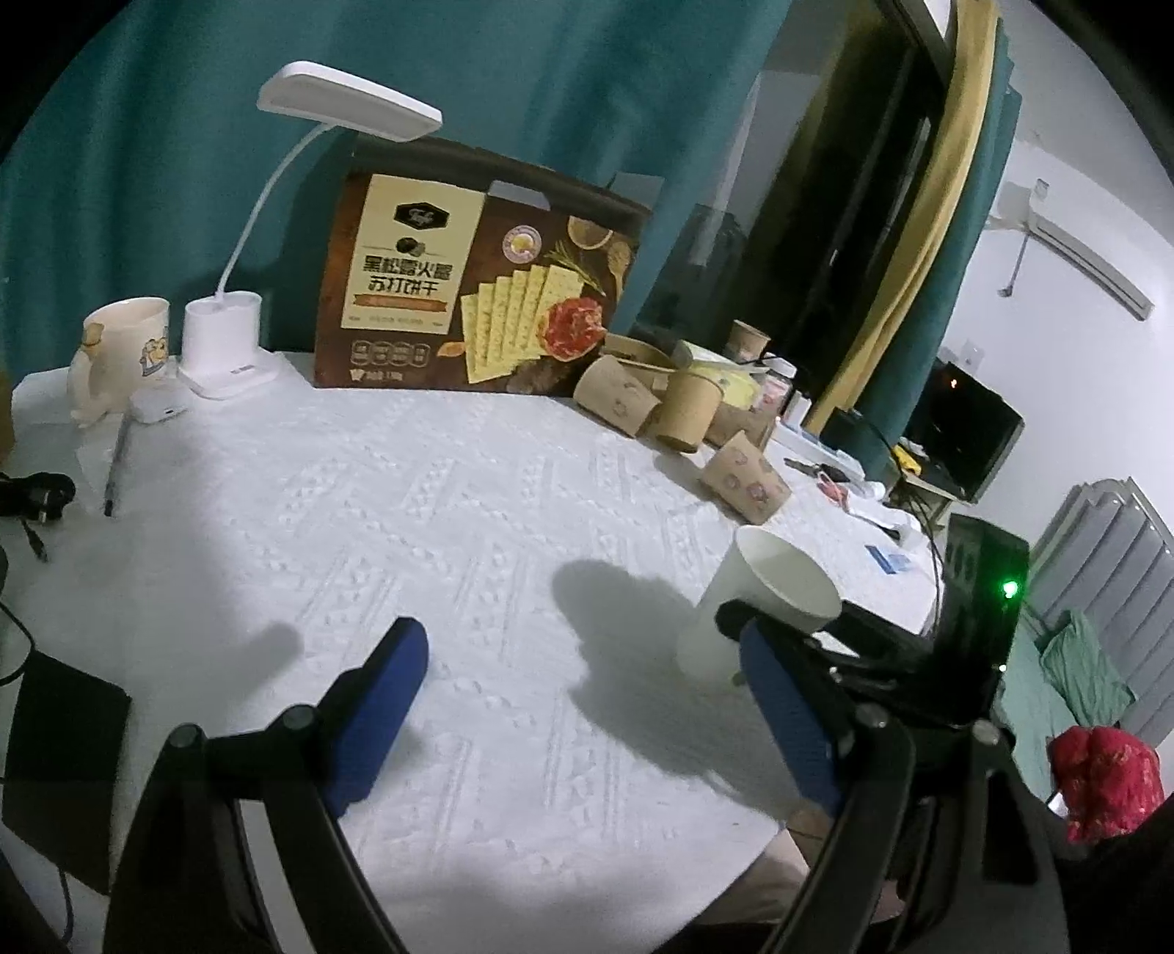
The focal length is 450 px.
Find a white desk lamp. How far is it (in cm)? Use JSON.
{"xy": [221, 362], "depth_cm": 31.4}
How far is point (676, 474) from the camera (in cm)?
48.1
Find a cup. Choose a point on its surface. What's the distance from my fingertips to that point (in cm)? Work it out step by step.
Where the fingertips would meet: at (580, 617), depth ≈ 13.1 cm
Cup: at (690, 395), depth ≈ 48.6 cm
Ahead = object depth - fingertip depth = 48.6 - 13.1 = 35.5 cm
Right of the fingertips ≈ 12.2 cm
Down from the fingertips ≈ -15.1 cm
Total distance = sqrt(ahead^2 + right^2 + down^2) = sqrt(35.5^2 + 12.2^2 + (-15.1)^2) = 40.5 cm
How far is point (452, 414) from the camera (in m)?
0.422
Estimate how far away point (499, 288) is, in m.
0.412
